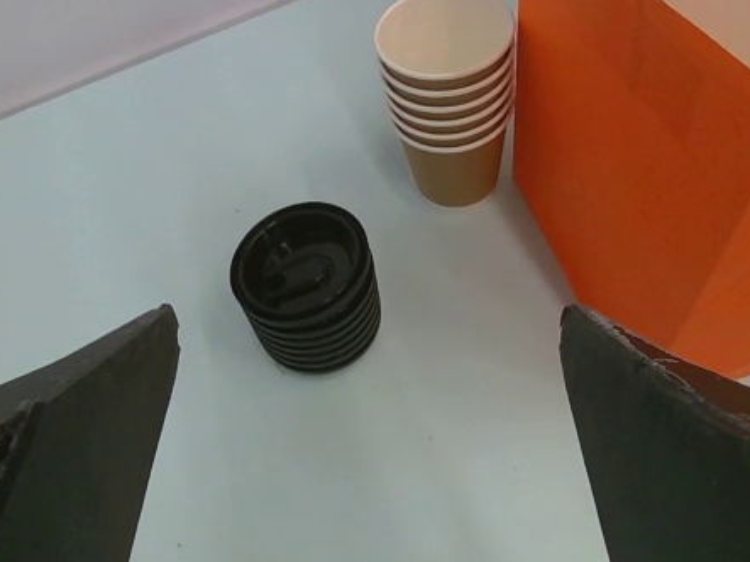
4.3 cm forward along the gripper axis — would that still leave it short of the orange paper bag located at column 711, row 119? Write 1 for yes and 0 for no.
1
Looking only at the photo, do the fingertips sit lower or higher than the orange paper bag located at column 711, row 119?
lower
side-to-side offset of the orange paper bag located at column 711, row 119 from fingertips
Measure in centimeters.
right: 12.6
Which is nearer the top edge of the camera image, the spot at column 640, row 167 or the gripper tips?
the spot at column 640, row 167
